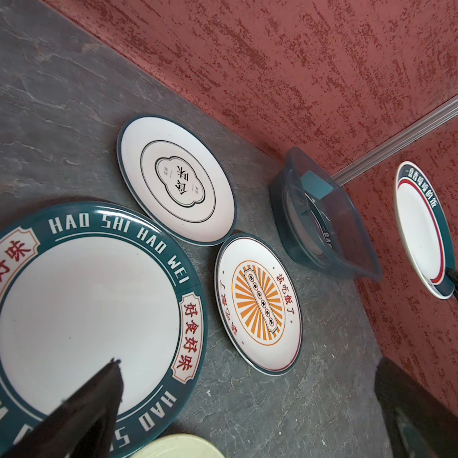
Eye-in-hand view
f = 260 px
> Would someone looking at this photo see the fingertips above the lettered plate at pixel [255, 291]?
no
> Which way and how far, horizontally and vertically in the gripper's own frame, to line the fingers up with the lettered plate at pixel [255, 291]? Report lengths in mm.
13 mm right and 153 mm down
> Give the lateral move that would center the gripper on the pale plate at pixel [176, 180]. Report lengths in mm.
92 mm left
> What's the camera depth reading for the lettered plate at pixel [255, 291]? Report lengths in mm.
367 mm
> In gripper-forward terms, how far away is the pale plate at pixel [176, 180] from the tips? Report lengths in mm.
272 mm
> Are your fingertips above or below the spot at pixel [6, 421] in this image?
above
